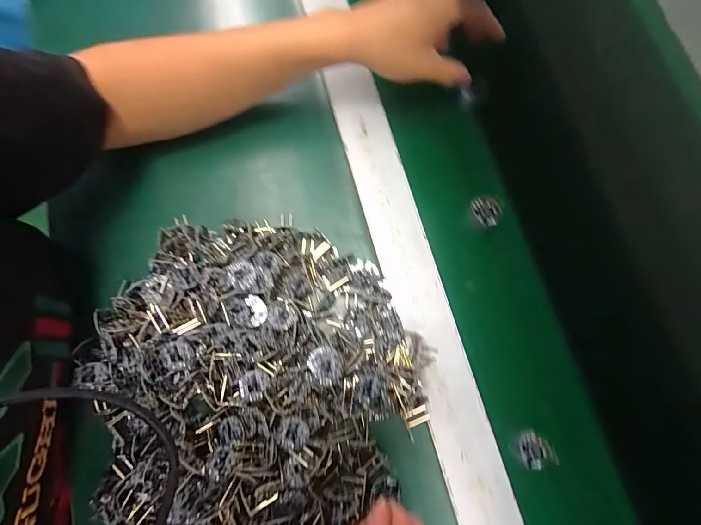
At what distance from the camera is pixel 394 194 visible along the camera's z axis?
33.7 centimetres

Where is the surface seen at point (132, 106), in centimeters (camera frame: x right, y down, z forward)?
(-19.0, -13.6, 30.6)

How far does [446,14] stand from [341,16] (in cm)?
8.6

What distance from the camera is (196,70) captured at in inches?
11.64

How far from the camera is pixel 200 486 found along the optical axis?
26.0cm

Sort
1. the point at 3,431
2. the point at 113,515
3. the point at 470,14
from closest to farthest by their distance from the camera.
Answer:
the point at 3,431, the point at 113,515, the point at 470,14

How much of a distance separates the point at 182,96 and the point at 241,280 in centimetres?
17.3

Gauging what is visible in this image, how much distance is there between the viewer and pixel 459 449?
0.949 ft

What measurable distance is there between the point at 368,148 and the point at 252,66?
0.13 meters

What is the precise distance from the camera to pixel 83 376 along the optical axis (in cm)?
28.0

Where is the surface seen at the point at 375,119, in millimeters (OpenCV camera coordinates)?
(26, -145, 355)

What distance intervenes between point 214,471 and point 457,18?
411 mm

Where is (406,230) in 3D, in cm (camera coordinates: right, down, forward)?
(5.3, -3.0, 32.9)

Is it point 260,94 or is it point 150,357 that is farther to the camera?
point 260,94

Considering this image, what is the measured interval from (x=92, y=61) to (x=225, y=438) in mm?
315

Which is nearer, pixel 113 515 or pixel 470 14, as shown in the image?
pixel 113 515

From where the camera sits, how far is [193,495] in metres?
0.26

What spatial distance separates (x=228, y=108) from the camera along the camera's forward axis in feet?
1.07

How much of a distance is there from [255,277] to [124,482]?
18.3 cm

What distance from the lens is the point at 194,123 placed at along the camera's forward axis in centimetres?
33.2

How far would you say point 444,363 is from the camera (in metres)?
0.30

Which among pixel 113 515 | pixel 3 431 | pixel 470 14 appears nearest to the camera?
pixel 3 431

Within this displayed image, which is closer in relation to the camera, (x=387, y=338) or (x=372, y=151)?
(x=387, y=338)
